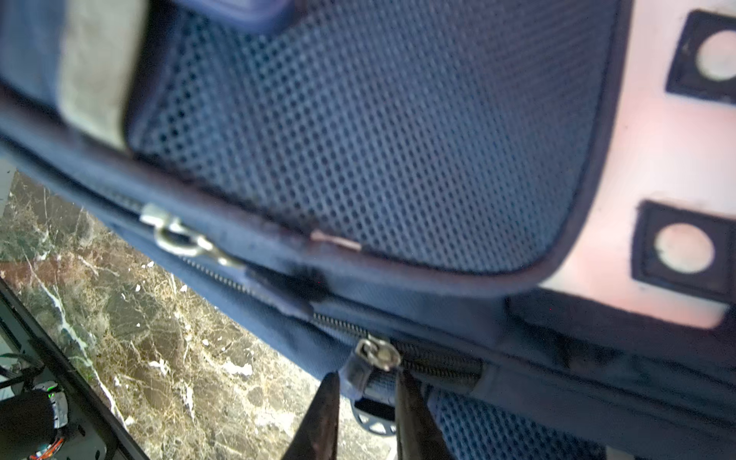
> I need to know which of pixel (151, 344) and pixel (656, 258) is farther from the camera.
Pixel (151, 344)
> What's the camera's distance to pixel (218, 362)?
0.238 m
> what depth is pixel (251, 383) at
0.225 m
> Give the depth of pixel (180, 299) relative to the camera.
0.257 m
